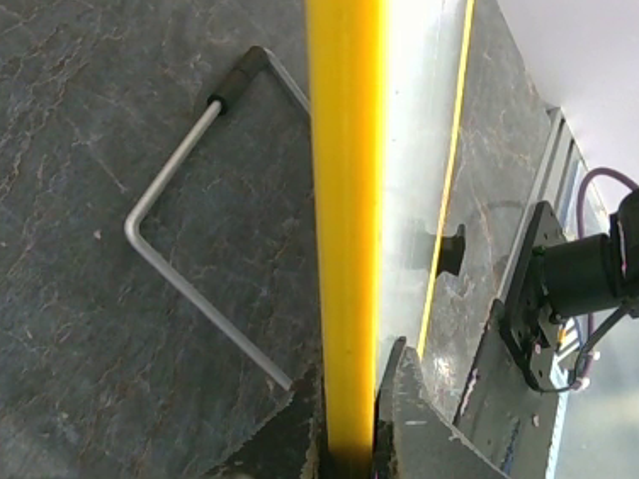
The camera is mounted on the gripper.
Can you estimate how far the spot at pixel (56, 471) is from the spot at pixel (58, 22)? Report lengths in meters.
0.158 meters.
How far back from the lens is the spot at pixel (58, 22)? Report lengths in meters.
0.254 meters.
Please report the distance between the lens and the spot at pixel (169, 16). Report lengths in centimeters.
30.1 centimeters.
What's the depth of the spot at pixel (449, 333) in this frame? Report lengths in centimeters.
42.2 centimeters.
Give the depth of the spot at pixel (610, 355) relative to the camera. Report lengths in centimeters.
68.4 centimeters.
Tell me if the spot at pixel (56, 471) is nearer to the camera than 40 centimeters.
Yes.
